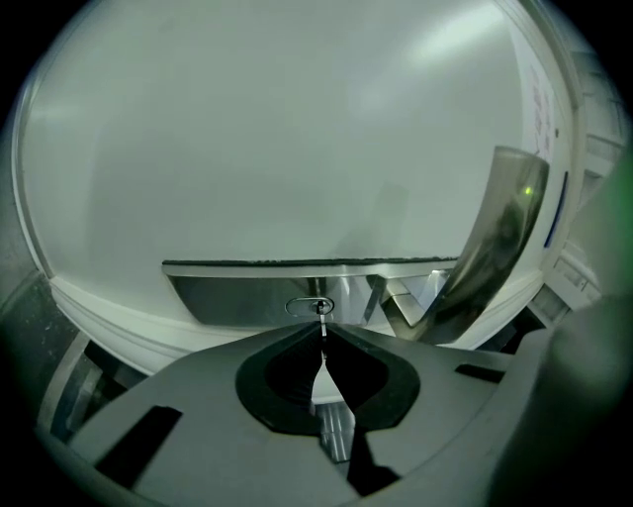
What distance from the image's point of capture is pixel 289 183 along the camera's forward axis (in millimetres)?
80

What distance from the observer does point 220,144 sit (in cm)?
6.3

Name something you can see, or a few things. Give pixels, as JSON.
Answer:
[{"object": "key", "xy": [321, 316]}]

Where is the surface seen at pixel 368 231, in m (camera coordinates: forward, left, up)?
(0.099, -0.035, 0.015)

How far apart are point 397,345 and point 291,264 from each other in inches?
3.25

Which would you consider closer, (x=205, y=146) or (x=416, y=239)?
(x=205, y=146)

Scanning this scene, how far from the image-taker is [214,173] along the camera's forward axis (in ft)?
0.232

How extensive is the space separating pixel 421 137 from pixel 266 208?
0.109m

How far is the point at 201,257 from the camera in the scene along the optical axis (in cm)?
9.6

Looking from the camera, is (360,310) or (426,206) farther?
(360,310)

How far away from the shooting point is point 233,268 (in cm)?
10.0

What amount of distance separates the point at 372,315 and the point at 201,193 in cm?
16.5

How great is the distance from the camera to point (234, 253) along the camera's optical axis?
0.318 feet

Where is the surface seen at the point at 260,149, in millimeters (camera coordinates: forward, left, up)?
(68, 31, 56)

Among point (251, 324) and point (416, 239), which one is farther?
point (251, 324)

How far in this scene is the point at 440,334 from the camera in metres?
0.086

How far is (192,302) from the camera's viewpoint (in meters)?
0.107

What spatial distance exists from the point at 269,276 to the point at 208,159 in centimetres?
8.3
